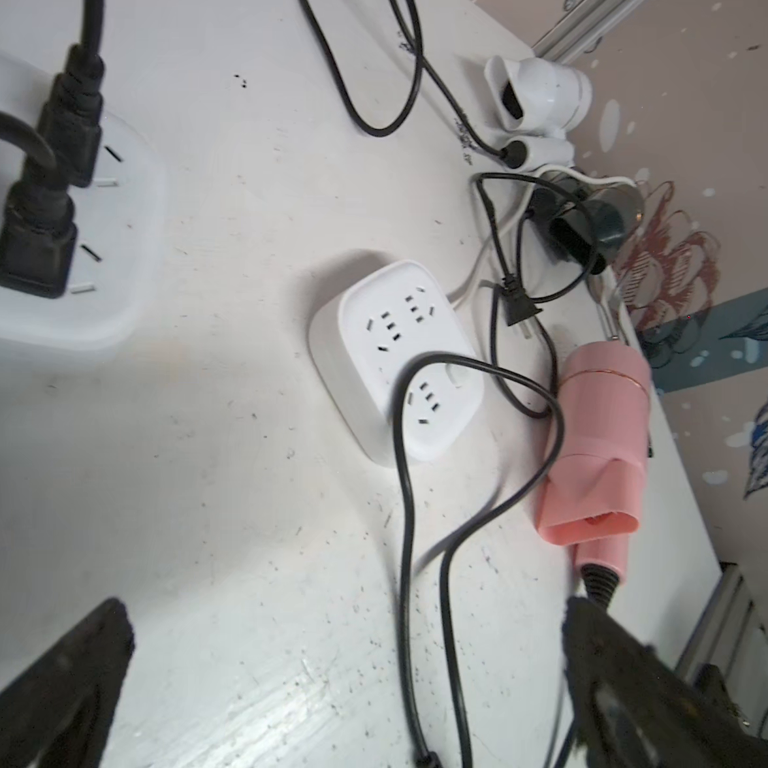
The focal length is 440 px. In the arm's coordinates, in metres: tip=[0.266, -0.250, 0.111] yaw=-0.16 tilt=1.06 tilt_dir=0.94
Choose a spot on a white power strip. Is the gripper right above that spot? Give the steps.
White power strip: at (391, 319)
Spot straight below the gripper: (179, 602)
Offset right in the image ~ 0.083 m
Offset up in the image ~ 0.128 m
Image right, in the arm's axes = (cos(yaw), sin(yaw)) = (cos(-0.16), sin(-0.16)) = (0.987, -0.159)
Image up, in the arm's axes = (-sin(yaw), cos(yaw)) = (0.159, 0.987)
Move = offset right * image right + offset up * image up = 0.083 * (0.987, -0.159) + 0.128 * (0.159, 0.987) = (0.102, 0.113) m
New position = tip + move = (0.266, -0.250) + (0.102, 0.113) = (0.368, -0.137) m
Length of the move = sqrt(0.102**2 + 0.113**2) = 0.152 m
Lined up (within 0.02 m)? 0.152 >= 0.02, so no
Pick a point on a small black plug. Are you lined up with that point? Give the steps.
Small black plug: at (29, 268)
Spot straight below the gripper: (179, 602)
Offset right in the image ~ -0.073 m
Offset up in the image ~ 0.087 m
Image right, in the arm's axes = (cos(yaw), sin(yaw)) = (cos(-0.16), sin(-0.16)) = (0.987, -0.159)
Image up, in the arm's axes = (-sin(yaw), cos(yaw)) = (0.159, 0.987)
Move = offset right * image right + offset up * image up = -0.073 * (0.987, -0.159) + 0.087 * (0.159, 0.987) = (-0.058, 0.097) m
New position = tip + move = (0.266, -0.250) + (-0.058, 0.097) = (0.208, -0.153) m
Length of the move = sqrt((-0.058)**2 + 0.097**2) = 0.113 m
Lined up (within 0.02 m)? 0.113 >= 0.02, so no
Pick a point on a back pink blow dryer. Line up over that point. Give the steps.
Back pink blow dryer: at (591, 504)
Spot straight below the gripper: (179, 602)
Offset right in the image ~ 0.244 m
Offset up in the image ~ 0.049 m
Image right, in the arm's axes = (cos(yaw), sin(yaw)) = (cos(-0.16), sin(-0.16)) = (0.987, -0.159)
Image up, in the arm's axes = (-sin(yaw), cos(yaw)) = (0.159, 0.987)
Move = offset right * image right + offset up * image up = 0.244 * (0.987, -0.159) + 0.049 * (0.159, 0.987) = (0.249, 0.010) m
New position = tip + move = (0.266, -0.250) + (0.249, 0.010) = (0.515, -0.240) m
Length of the move = sqrt(0.249**2 + 0.010**2) = 0.249 m
Already lined up (within 0.02 m)? 0.249 >= 0.02, so no
